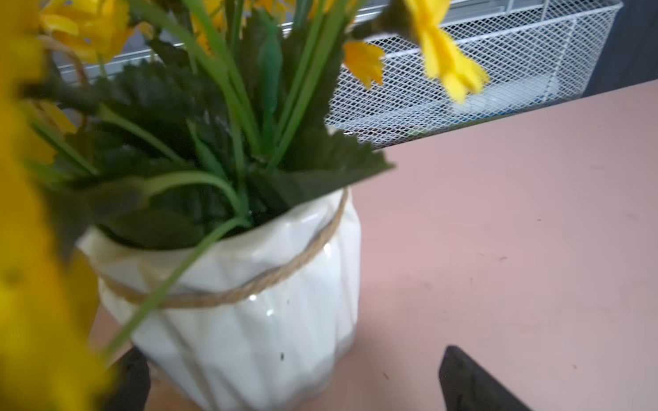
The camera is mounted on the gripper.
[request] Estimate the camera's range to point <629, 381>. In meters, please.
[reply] Maybe 0.119 m.
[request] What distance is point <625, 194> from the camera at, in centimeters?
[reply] About 18.5 cm.
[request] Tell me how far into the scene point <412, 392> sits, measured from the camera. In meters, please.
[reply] Point <412, 392> sits about 0.116 m away.
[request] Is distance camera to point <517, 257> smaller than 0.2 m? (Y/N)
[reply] Y
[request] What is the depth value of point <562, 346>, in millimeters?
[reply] 128 mm from the camera.
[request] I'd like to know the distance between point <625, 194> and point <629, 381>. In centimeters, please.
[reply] Roughly 10.8 cm in a straight line.
